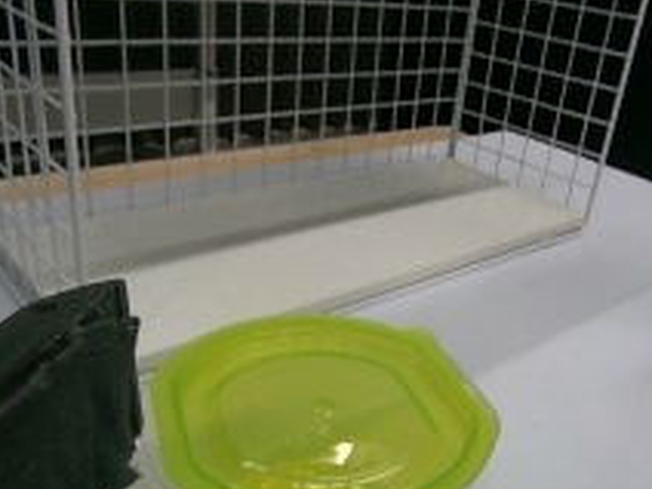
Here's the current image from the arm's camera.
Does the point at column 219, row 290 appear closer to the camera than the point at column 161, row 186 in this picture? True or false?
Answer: true
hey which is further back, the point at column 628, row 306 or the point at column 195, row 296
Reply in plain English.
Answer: The point at column 628, row 306 sits farther back.
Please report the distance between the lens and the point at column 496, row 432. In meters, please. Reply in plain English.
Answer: Estimated at 0.201 m.
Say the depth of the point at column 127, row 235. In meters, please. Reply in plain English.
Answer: Maybe 0.409 m.
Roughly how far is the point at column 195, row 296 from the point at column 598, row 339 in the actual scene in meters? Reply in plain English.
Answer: About 0.230 m.
